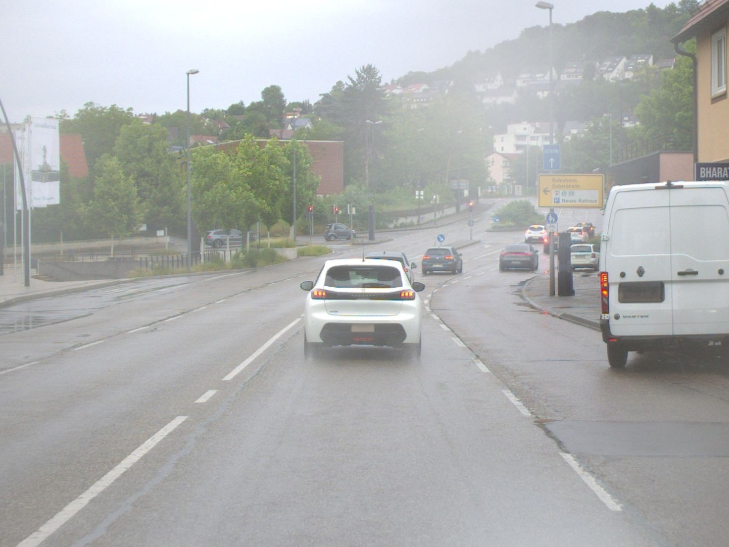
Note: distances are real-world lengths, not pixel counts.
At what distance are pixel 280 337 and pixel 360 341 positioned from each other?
4.66 m

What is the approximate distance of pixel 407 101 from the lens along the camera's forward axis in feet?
194

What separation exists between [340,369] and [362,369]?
343 millimetres

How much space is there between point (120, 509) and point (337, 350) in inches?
537

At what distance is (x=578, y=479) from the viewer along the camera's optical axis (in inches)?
456

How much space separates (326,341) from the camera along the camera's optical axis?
23407 millimetres

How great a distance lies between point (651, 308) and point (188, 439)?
1013cm

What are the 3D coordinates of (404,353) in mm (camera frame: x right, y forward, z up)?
(552, 23298, -1089)

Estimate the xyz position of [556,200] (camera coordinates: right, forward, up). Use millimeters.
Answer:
(6693, 58983, 2535)

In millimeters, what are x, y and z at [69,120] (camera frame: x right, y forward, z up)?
(-13818, 79540, 7129)

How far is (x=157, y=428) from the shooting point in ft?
48.0

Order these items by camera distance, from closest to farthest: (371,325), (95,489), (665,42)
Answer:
1. (95,489)
2. (371,325)
3. (665,42)

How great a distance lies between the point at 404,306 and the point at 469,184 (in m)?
36.1

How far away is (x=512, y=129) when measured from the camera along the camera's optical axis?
59.0m

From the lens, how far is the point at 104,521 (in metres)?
9.65

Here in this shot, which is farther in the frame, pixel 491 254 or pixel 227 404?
pixel 491 254

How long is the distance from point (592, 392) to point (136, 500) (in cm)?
893

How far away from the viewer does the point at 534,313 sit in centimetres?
5914

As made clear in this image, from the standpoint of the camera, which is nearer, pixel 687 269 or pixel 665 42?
pixel 687 269

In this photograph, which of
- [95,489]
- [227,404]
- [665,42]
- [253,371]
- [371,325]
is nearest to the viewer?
[95,489]

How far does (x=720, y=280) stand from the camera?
22.0 metres

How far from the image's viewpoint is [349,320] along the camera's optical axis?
23.4 m

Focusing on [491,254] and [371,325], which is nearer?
[371,325]
